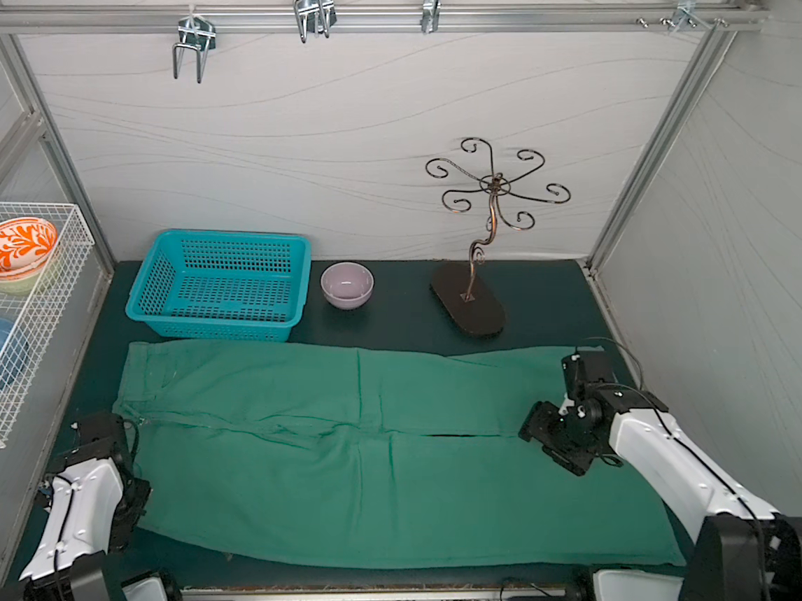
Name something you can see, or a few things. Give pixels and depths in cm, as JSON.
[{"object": "green long pants", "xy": [276, 454], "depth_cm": 91.7}, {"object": "dark metal jewelry stand", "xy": [457, 285], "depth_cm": 115.2}, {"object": "small pink bowl", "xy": [343, 284], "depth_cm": 114.5}, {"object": "teal plastic basket", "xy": [190, 284], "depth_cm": 119.1}]
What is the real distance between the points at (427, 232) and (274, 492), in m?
0.681
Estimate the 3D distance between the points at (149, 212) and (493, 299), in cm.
79.4
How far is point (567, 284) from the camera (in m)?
1.193
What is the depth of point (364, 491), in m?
0.879
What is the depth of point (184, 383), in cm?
100.9
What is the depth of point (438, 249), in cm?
123.9
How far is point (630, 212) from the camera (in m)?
1.120
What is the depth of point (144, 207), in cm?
113.3
